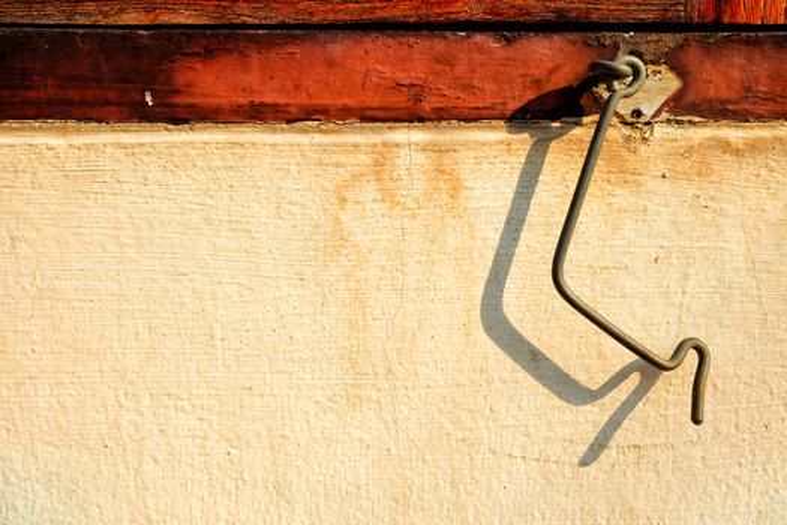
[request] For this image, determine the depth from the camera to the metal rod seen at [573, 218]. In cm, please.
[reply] 60.8 cm
